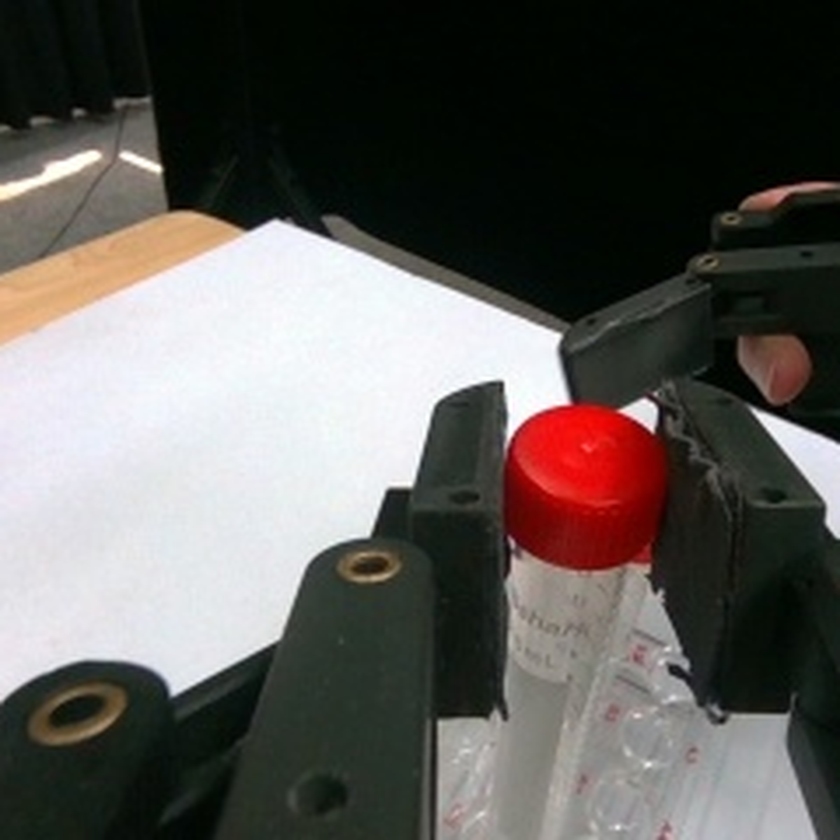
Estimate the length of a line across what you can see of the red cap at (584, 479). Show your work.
Actual span: about 2.0 cm
Endpoints: (584, 407), (584, 568)
Apparent span = 568 - 407 = 161 px
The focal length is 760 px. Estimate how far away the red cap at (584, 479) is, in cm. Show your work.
Distance = focal length * actual span / apparent span = 760 * 2.0 / 161 = 9.4 cm
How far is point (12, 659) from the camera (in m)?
0.276
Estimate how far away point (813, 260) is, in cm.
18.6
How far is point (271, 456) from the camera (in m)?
0.377
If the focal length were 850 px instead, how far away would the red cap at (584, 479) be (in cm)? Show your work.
Distance = focal length * actual span / apparent span = 850 * 2.0 / 161 = 10.6 cm
